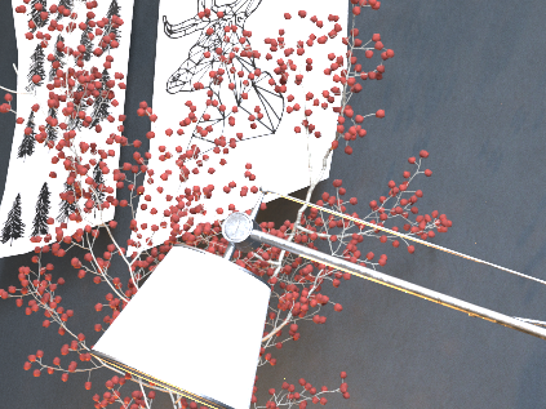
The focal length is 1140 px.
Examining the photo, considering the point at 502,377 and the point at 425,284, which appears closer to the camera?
the point at 502,377

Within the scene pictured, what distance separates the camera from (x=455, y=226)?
1.38 meters

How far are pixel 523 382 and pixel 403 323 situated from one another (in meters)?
0.22

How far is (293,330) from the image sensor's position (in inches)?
46.6

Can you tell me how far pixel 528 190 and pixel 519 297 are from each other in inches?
5.0

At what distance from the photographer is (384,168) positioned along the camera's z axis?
1510 mm

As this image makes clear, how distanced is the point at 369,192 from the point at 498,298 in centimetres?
29

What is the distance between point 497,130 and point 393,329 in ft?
0.91

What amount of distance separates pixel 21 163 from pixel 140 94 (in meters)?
0.27

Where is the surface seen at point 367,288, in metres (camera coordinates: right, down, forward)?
(0.12, 0.11, 1.48)

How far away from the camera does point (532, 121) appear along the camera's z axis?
4.33 ft

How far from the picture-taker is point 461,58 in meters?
1.44

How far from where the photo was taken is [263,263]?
46.8 inches

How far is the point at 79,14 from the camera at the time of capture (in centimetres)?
213

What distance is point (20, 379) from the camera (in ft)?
7.17

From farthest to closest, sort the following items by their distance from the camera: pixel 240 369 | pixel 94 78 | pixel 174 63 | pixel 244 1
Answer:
pixel 174 63 → pixel 244 1 → pixel 94 78 → pixel 240 369

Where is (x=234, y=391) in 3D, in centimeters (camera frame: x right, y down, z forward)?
(-3, 12, 76)

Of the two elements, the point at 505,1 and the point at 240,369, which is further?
the point at 505,1

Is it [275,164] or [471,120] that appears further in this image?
[275,164]

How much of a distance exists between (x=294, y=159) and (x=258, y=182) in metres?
0.07

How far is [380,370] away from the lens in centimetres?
142

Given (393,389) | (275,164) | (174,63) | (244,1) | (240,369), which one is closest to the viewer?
(240,369)

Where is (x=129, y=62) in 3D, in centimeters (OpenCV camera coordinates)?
(-26, -26, 215)
